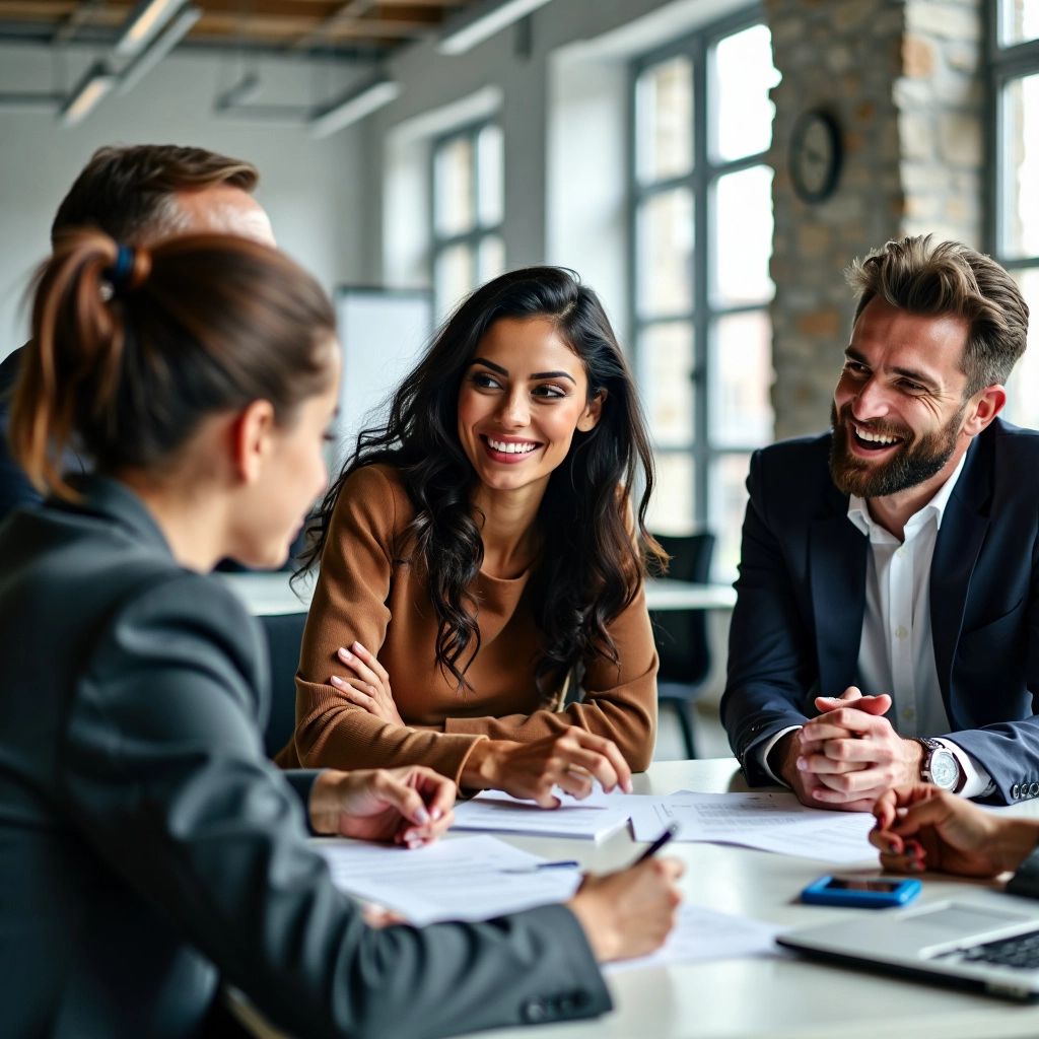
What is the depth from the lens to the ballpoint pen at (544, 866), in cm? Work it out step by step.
Edge pixels: (501, 870), (579, 865)
Real span across the view ≈ 8.9 cm
Apparent span = sqrt((579 - 501)^2 + (870 - 865)^2) = 78 px
Focal length ≈ 1460 px
Distance = focal length * real span / apparent span = 1460 * 8.9 / 78 = 166.6 cm
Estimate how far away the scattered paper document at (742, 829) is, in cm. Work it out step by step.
Edge pixels: (632, 807), (868, 835)
Real span across the view ≈ 30.9 cm
Apparent span = sqrt((868 - 632)^2 + (835 - 807)^2) = 238 px
Distance = focal length * real span / apparent span = 1460 * 30.9 / 238 = 189.6 cm
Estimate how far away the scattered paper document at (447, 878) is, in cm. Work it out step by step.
Edge pixels: (335, 883), (581, 873)
Real span across the view ≈ 26.7 cm
Apparent span = sqrt((581 - 335)^2 + (883 - 873)^2) = 246 px
Distance = focal length * real span / apparent span = 1460 * 26.7 / 246 = 158.5 cm
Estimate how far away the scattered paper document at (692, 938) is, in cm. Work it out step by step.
Edge pixels: (608, 967), (774, 951)
Real span across the view ≈ 15.9 cm
Apparent span = sqrt((774 - 608)^2 + (967 - 951)^2) = 167 px
Distance = focal length * real span / apparent span = 1460 * 15.9 / 167 = 139.0 cm
